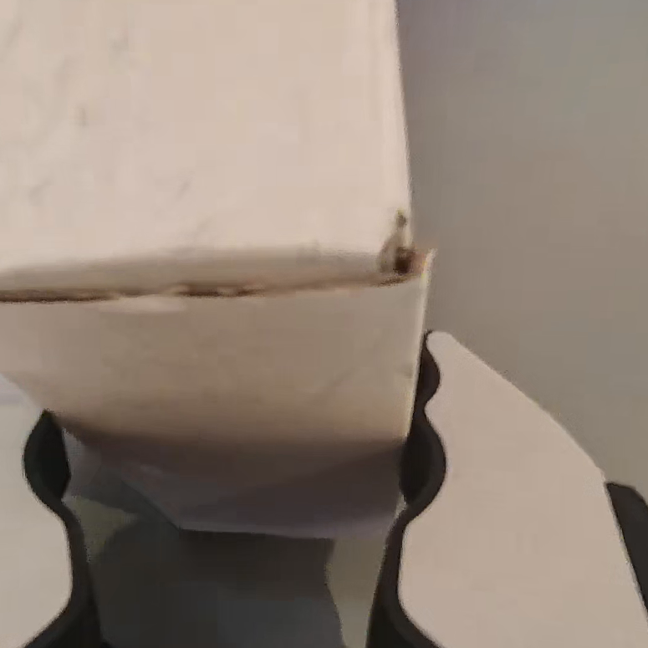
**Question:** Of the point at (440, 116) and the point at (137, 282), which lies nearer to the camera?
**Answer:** the point at (137, 282)

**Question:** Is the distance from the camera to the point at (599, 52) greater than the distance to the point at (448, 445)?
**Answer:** yes

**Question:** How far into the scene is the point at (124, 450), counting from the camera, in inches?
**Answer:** ~4.1 inches

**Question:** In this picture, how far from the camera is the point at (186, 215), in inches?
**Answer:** ~2.5 inches

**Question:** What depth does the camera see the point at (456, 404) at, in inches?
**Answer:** ~4.2 inches

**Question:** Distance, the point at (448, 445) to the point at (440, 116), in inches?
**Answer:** ~7.1 inches

